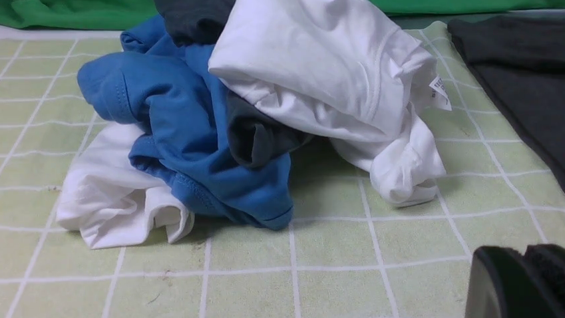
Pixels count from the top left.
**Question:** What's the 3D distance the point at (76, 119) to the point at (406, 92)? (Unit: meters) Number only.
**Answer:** 0.245

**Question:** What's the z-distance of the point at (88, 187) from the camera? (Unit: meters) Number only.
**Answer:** 0.345

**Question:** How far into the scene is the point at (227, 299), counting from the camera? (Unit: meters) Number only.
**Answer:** 0.312

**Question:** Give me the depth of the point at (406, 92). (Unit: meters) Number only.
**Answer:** 0.393

